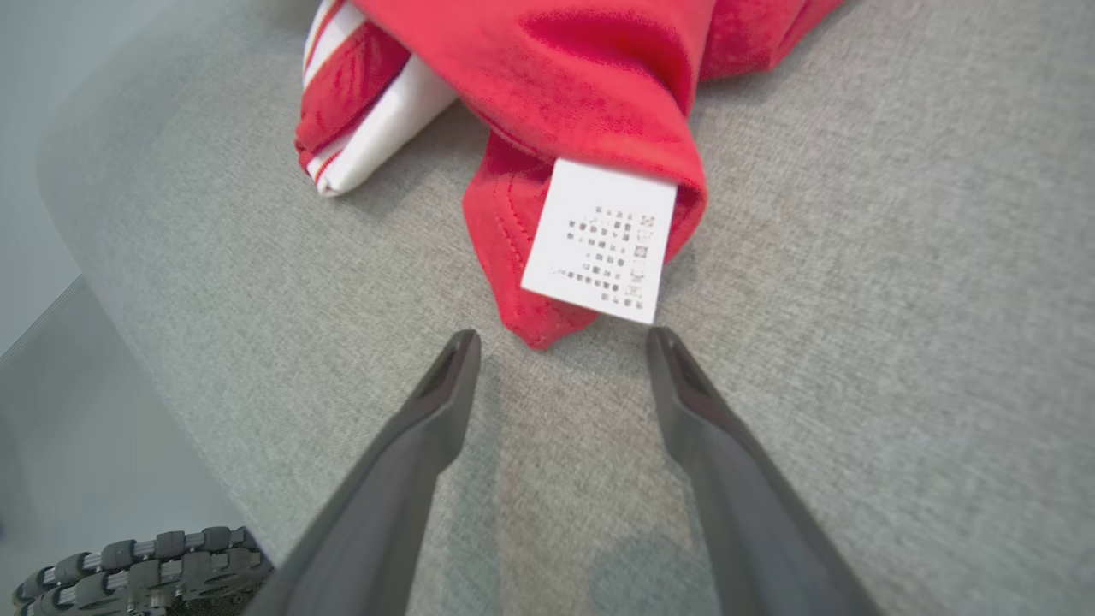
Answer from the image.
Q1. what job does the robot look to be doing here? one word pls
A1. Folding

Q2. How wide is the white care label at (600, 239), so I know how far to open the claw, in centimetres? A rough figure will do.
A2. Maybe 3cm.

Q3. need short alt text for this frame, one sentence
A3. A gripper reaches toward a red fabric item with a white tag on a grey surface.

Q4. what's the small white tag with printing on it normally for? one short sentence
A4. It normally gives information about the item, such as how to wash it.

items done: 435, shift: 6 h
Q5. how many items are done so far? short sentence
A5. 435 items are done so far.

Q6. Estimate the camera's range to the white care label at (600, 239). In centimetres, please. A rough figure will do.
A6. Around 9cm.

